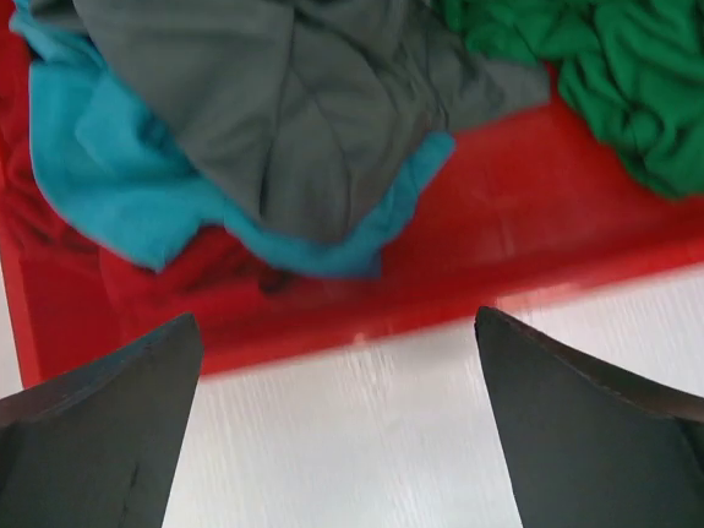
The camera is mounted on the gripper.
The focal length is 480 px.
What's the straight distance from the spot at pixel (86, 355) over to the spot at pixel (83, 276)?
(A) 26 mm
(B) 13 mm
(C) 51 mm
(D) 7 mm
-> C
Between the spot at pixel (631, 366) and the spot at pixel (229, 120), which is at greater depth?
(A) the spot at pixel (631, 366)
(B) the spot at pixel (229, 120)
-> A
The spot at pixel (376, 199) vs the spot at pixel (407, 477): is the first one nearer the camera?
(A) No
(B) Yes
-> B
Let me know the depth of the spot at pixel (86, 355).
(A) 613 mm
(B) 139 mm
(C) 292 mm
-> C
How far is the spot at pixel (83, 276) from me, looking through this camera?
(A) 161 mm
(B) 46 mm
(C) 303 mm
(D) 86 mm
-> C
is the spot at pixel (448, 47) closer than 100 mm to the camera
(A) Yes
(B) No
-> B
